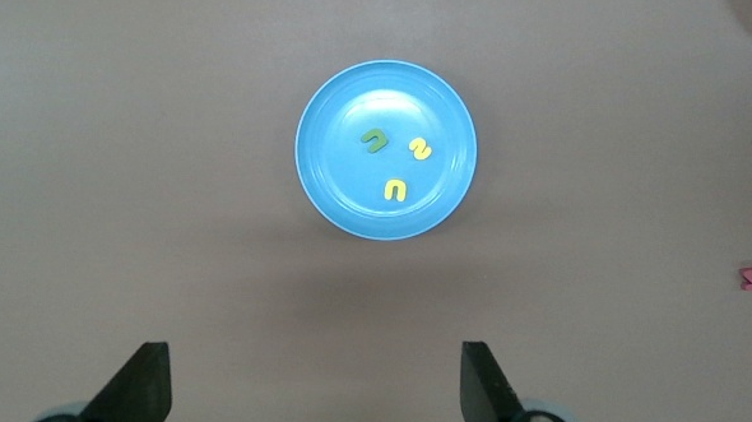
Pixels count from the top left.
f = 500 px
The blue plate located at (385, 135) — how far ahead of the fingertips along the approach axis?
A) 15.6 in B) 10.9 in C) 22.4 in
A) 15.6 in
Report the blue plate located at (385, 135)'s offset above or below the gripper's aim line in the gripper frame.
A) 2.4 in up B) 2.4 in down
A) 2.4 in up
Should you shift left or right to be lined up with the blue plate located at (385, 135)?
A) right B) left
A) right
